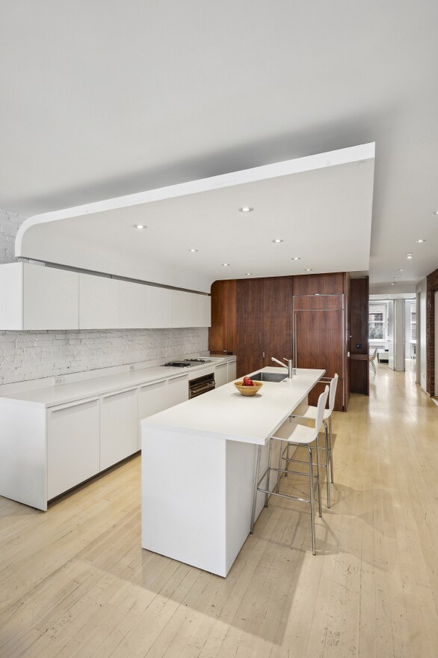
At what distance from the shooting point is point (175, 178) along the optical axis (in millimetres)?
2447

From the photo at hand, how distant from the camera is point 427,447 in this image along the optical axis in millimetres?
4319

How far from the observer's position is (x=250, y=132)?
6.08ft

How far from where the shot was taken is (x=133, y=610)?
1857 millimetres

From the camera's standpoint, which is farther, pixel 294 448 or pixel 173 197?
pixel 294 448

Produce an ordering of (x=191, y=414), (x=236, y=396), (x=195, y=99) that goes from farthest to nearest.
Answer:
(x=236, y=396) → (x=191, y=414) → (x=195, y=99)

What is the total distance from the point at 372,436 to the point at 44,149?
4786 mm

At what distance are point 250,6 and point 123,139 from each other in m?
1.01

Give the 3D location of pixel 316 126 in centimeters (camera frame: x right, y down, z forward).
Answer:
(51, -105, 181)

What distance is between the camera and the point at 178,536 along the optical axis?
7.33 ft

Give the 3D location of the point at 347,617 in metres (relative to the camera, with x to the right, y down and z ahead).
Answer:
(0.66, 1.48, 1.83)

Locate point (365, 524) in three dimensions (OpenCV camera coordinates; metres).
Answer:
(1.10, 1.47, 2.66)

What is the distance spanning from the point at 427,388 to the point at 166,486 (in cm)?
697

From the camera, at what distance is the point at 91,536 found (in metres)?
2.48

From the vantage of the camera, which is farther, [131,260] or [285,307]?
[285,307]

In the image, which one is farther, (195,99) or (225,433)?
(225,433)

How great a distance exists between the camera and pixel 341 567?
220cm

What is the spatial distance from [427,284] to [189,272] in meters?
5.31

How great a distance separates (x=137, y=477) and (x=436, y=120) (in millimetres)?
3545

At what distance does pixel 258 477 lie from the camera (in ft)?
8.74

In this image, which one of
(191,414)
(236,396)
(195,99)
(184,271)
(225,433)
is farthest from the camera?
(184,271)

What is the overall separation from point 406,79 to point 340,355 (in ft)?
15.6

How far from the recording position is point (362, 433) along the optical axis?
191 inches
